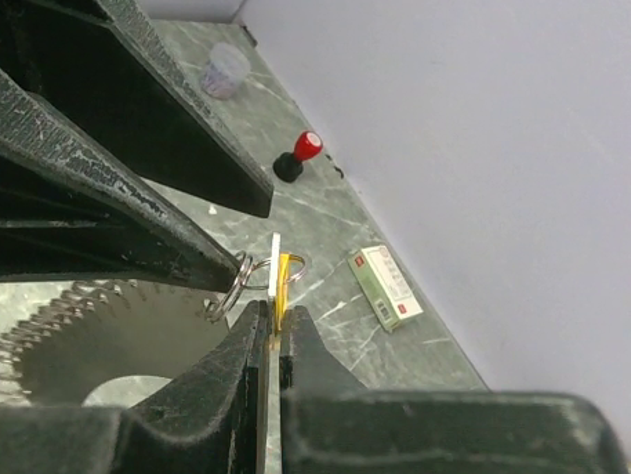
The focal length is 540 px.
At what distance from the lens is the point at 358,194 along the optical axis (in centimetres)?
88.5

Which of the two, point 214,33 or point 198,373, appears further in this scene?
point 214,33

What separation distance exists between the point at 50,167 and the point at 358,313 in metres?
0.634

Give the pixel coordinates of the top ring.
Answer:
(239, 277)

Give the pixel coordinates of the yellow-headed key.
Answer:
(282, 277)

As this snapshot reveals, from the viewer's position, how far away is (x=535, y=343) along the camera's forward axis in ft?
2.518

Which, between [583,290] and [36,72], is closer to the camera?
[36,72]

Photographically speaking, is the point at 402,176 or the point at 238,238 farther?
the point at 402,176

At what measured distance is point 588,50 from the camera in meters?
0.639

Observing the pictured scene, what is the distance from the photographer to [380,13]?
78.6cm

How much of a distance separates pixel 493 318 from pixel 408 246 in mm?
166

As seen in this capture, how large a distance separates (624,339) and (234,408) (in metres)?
0.745

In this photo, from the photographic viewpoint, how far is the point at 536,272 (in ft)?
2.432

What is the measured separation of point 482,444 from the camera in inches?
1.27

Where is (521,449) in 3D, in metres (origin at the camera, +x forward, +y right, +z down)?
(0.032, 0.012, 0.013)

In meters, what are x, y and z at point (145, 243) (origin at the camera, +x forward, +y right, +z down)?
(0.138, -0.044, 0.002)

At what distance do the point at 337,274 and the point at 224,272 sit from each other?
0.600m

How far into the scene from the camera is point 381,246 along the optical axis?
30.33 inches

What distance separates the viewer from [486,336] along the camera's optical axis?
81.1 cm
